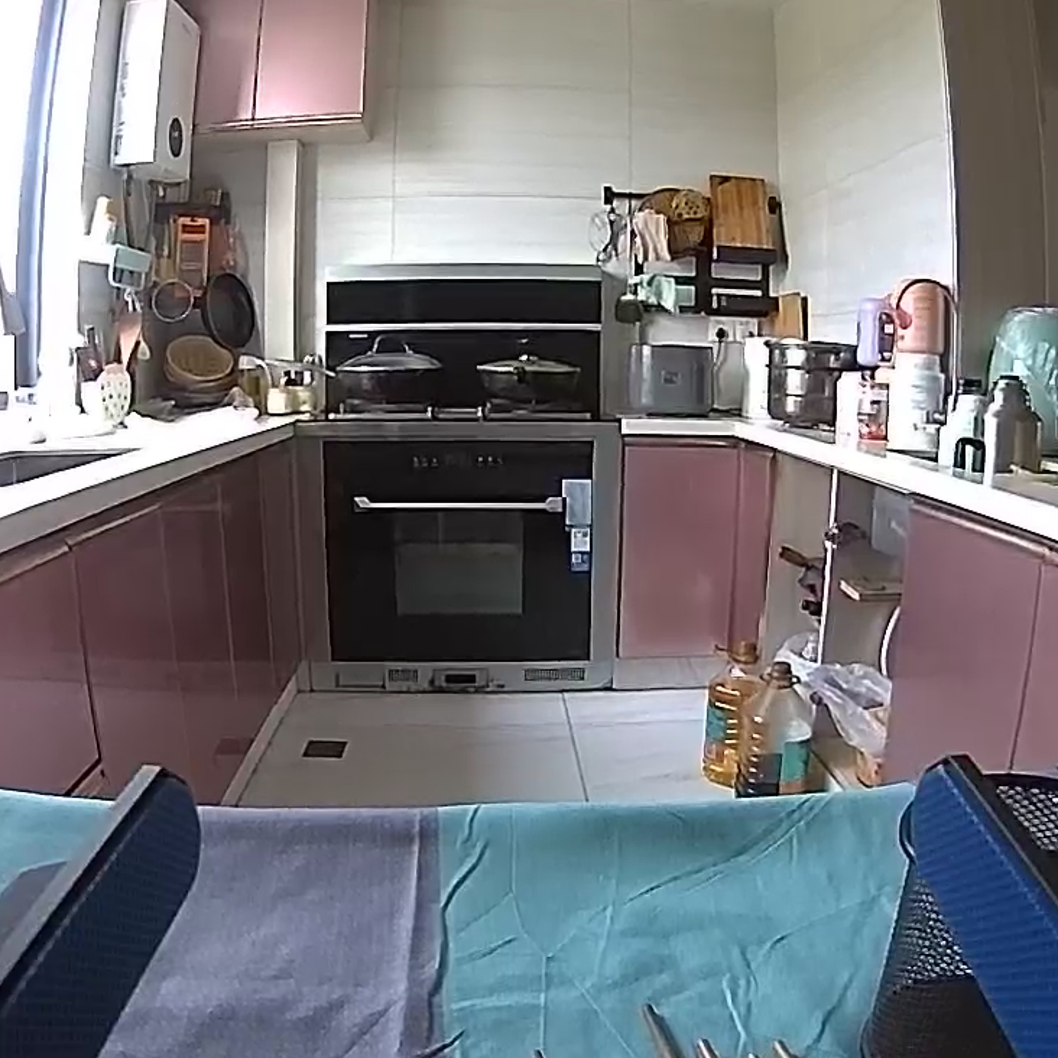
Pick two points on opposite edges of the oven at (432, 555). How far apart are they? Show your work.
Physical size ≈ 82.2 cm
Edge pixels: (324, 555), (616, 555)
Size in pixels = 616 − 324 = 292 px
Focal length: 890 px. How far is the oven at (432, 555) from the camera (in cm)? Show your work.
Distance = focal length × physical size ÷ size in pixels = 890 × 82.2 ÷ 292 = 250.5 cm
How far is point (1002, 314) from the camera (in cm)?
178.6
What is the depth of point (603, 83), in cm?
280.2
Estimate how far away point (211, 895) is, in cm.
34.8
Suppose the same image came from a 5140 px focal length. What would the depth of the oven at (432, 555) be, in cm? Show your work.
Distance = focal length × physical size ÷ size in pixels = 5140 × 82.2 ÷ 292 = 1446.9 cm
